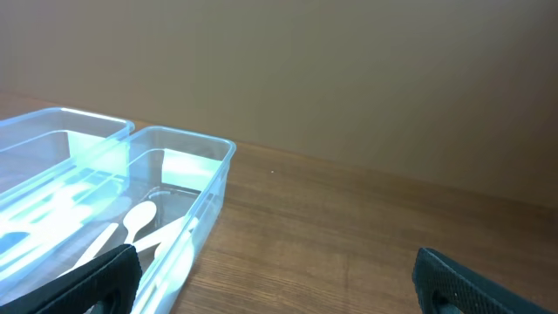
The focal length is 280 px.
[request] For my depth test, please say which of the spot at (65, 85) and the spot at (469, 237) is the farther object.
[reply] the spot at (65, 85)
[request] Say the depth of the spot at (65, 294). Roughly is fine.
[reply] 63 mm
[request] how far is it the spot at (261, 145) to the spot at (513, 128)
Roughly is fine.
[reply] 506 mm
